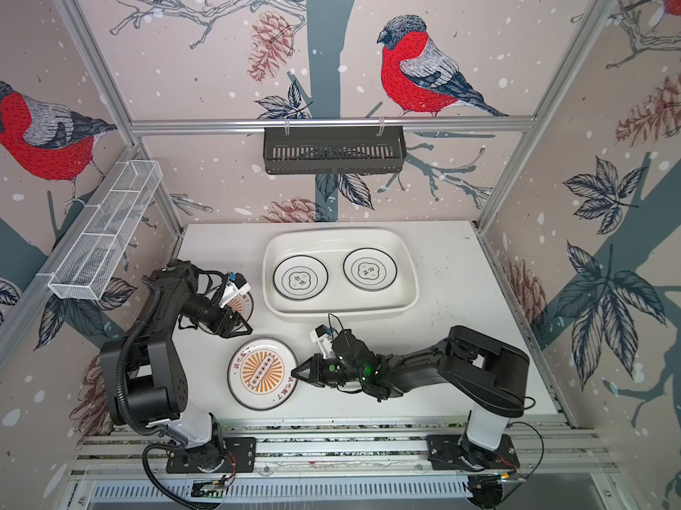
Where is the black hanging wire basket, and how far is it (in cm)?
(311, 150), 108.1 cm
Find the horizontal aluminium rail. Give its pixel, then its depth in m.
(74, 122), 0.770 m
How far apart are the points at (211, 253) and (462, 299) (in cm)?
87.4
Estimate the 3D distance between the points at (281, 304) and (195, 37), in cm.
75.8
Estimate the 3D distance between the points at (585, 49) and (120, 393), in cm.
119.1
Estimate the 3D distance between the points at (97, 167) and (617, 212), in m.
1.243
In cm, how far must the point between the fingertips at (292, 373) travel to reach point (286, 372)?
1.5
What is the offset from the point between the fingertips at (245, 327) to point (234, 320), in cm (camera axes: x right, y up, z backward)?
-1.0, 3.5, 8.4
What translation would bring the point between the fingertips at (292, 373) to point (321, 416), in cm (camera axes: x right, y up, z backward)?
7.5, -10.4, 0.8
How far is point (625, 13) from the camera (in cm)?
68.3
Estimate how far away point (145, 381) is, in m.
0.465
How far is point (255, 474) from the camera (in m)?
0.729
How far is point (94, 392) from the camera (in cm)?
81.6
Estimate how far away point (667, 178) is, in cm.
58.6
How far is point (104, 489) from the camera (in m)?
0.716
